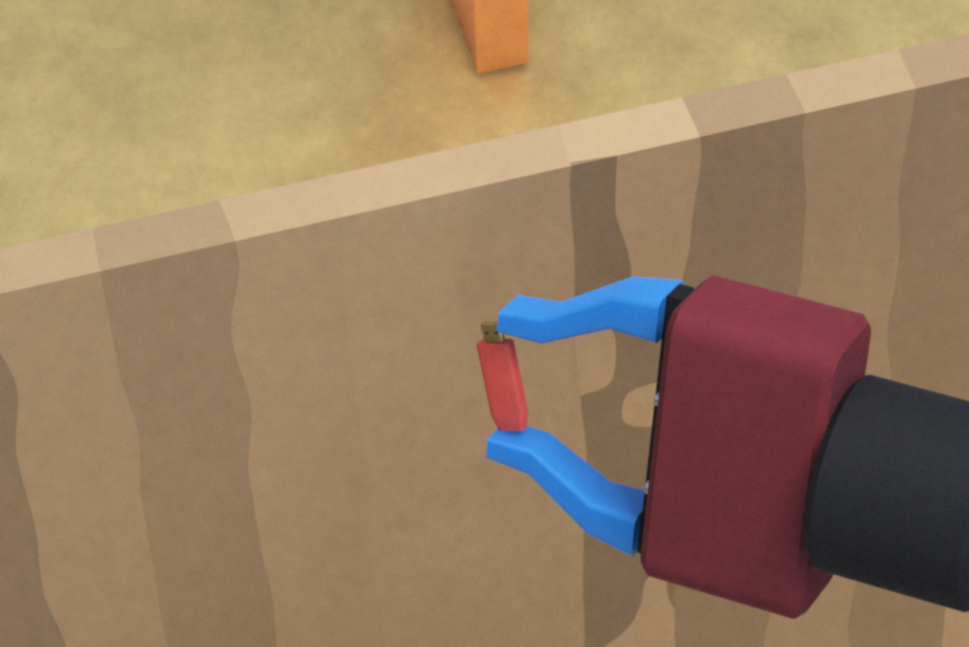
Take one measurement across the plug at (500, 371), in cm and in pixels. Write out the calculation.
Real span ≈ 4.0 cm
Endpoints: (490, 322), (512, 430)
Span in pixels = √((512 − 490)² + (430 − 322)²) = 110 px
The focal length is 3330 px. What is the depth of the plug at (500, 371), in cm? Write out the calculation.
Distance from the camera = focal length × real span ÷ span in pixels = 3330 × 4.0 ÷ 110 = 121.1 cm
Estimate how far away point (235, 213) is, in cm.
117.6
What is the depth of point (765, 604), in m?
1.132
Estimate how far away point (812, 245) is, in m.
1.261
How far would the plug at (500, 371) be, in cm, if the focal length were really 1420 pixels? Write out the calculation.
Distance from the camera = focal length × real span ÷ span in pixels = 1420 × 4.0 ÷ 110 = 51.6 cm
